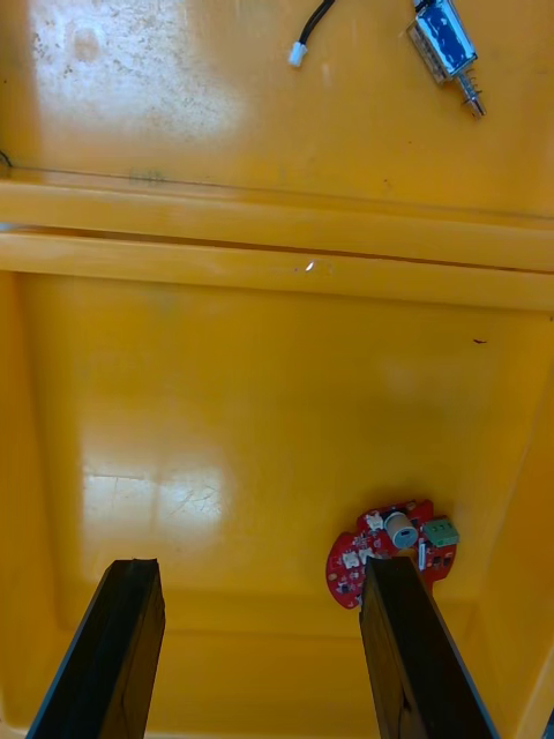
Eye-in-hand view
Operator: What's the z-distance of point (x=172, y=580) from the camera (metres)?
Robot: 0.314 metres, roughly.
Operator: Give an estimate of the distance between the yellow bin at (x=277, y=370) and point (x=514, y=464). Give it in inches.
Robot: Best guess: 6.4 inches.
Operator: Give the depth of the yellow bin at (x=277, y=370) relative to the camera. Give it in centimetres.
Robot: Its depth is about 26.0 centimetres.
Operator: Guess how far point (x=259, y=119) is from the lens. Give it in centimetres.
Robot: It's 21.5 centimetres away.
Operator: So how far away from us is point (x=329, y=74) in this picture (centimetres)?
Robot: Roughly 20.9 centimetres.
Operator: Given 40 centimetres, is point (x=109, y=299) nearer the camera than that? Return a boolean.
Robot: True
